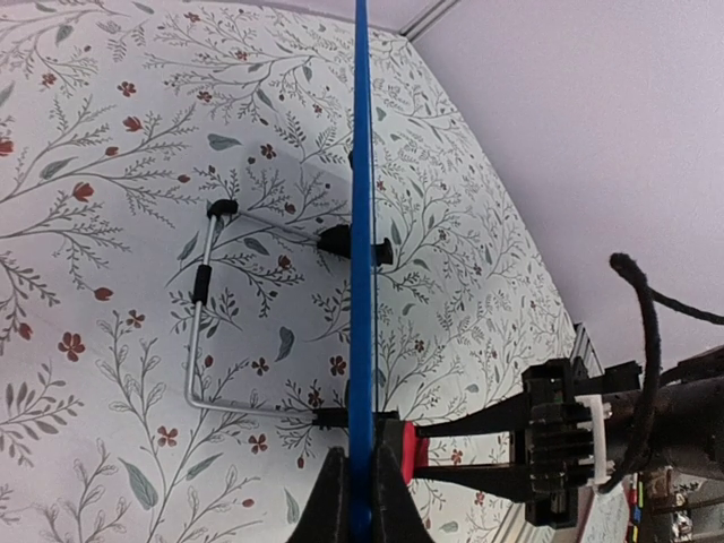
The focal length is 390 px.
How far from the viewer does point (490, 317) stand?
480 millimetres

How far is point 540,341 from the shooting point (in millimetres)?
560

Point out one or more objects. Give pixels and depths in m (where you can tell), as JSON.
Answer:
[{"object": "wire stand", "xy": [195, 339]}, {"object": "red eraser", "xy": [420, 450], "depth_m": 0.213}]

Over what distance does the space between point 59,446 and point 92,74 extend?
27.9cm

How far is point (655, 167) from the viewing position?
1.769ft

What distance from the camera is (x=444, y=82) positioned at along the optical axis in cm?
74.0

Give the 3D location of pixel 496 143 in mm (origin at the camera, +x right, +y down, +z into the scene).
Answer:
(277, -249, 720)

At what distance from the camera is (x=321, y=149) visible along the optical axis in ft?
1.269

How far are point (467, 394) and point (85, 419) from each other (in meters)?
0.359

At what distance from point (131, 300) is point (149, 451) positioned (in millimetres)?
95

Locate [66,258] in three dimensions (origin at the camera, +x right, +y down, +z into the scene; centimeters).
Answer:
(-18.3, -0.5, 19.4)

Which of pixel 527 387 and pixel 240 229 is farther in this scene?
pixel 240 229

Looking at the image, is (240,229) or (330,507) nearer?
(330,507)

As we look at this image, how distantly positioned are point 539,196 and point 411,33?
0.432 metres

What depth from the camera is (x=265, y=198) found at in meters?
0.317

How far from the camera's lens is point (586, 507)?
0.494 m

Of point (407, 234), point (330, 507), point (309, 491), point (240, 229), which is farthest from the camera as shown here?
point (407, 234)

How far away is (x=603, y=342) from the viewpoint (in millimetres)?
706
